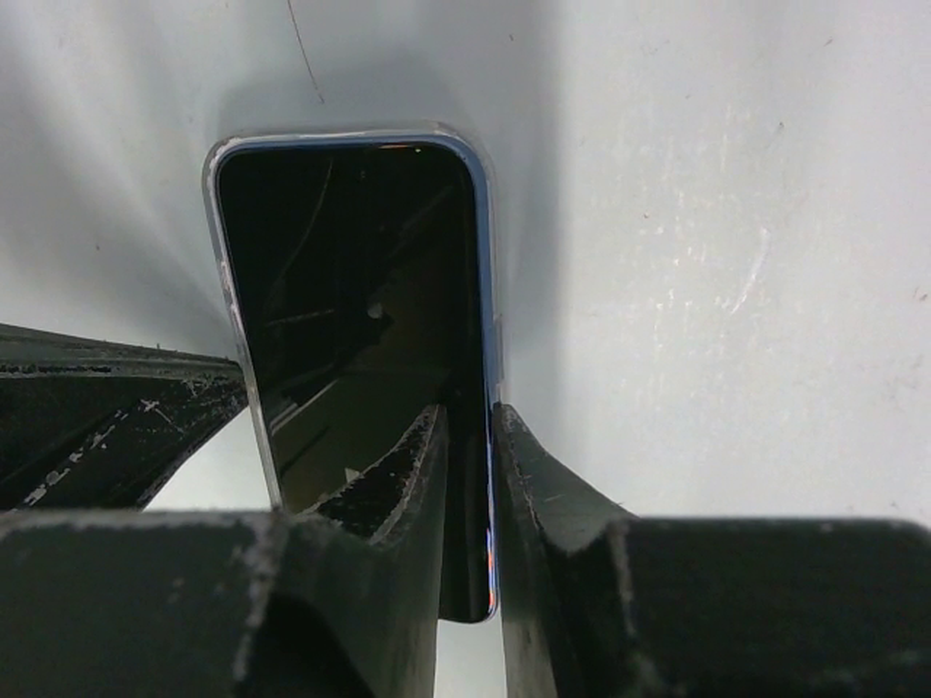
I need to move sideways to line up with the phone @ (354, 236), and the move is 29 mm left.
Only counting the approach direction, the phone is forward of the fingertip plane by 39 mm.
